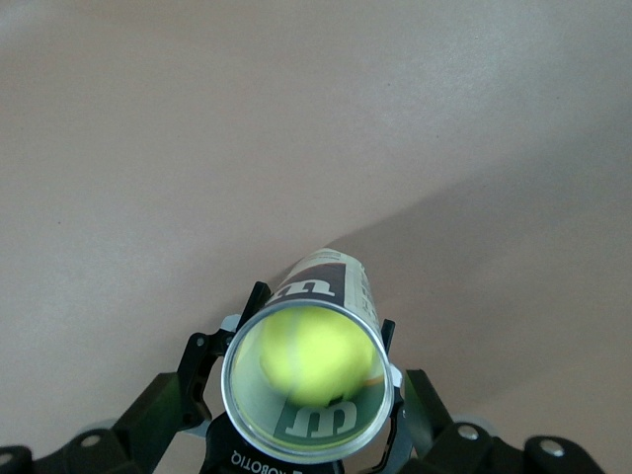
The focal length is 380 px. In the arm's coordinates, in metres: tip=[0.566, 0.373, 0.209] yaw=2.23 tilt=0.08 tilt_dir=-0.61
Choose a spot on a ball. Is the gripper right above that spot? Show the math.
Ball: at (310, 354)
Going straight down, the gripper lands at: (299, 353)
Error right in the image ≈ 0.006 m
Error up in the image ≈ -0.001 m
Image right, in the arm's axes = (cos(yaw), sin(yaw)) = (cos(2.23), sin(2.23)) = (-0.612, 0.790)
Image up, in the arm's axes = (-sin(yaw), cos(yaw)) = (-0.790, -0.612)
Move = error right × image right + error up × image up = 0.006 × (-0.612, 0.790) + (-0.001) × (-0.790, -0.612) = (-0.003, 0.005) m
Goal = tip + move = (0.566, 0.373) + (-0.003, 0.005) = (0.563, 0.378) m
Length of the move = √((-0.003)² + 0.005²) = 0.006 m
Lined up (within 0.02 m)? 0.006 < 0.02, so yes
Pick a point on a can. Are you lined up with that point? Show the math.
Can: at (306, 381)
Going straight down, the gripper lands at: (299, 353)
Error right in the image ≈ 0.003 m
Error up in the image ≈ -0.015 m
Image right, in the arm's axes = (cos(yaw), sin(yaw)) = (cos(2.23), sin(2.23)) = (-0.612, 0.790)
Image up, in the arm's axes = (-sin(yaw), cos(yaw)) = (-0.790, -0.612)
Move = error right × image right + error up × image up = 0.003 × (-0.612, 0.790) + (-0.015) × (-0.790, -0.612) = (0.010, 0.012) m
Goal = tip + move = (0.566, 0.373) + (0.010, 0.012) = (0.576, 0.385) m
Length of the move = √(0.010² + 0.012²) = 0.016 m
Lined up (within 0.02 m)? 0.016 < 0.02, so yes
